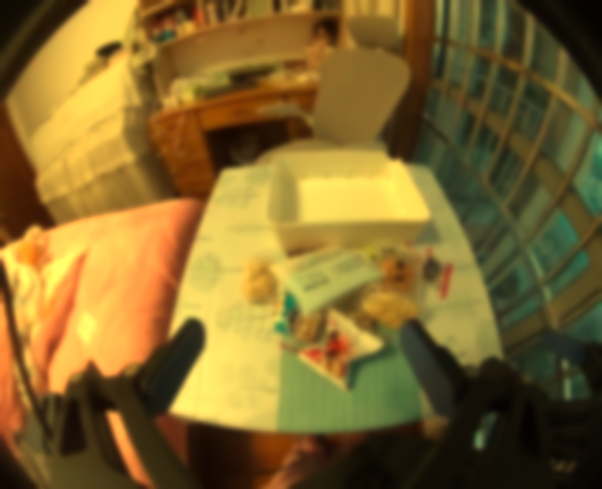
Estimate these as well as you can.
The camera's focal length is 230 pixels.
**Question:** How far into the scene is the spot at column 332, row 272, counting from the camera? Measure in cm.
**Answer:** 36.0

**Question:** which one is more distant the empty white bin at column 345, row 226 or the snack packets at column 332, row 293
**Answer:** empty white bin

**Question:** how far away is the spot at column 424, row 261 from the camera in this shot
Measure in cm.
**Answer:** 38.0

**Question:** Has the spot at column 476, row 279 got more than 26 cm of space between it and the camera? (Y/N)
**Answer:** Y

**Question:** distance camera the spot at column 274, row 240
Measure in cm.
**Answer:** 49.4

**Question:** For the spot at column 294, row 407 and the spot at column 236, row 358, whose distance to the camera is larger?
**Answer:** spot at column 236, row 358

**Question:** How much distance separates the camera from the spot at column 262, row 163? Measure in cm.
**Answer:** 101.2

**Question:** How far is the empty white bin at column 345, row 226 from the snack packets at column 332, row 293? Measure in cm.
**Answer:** 13.6

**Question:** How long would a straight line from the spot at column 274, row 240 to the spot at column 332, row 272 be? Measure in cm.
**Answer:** 18.0

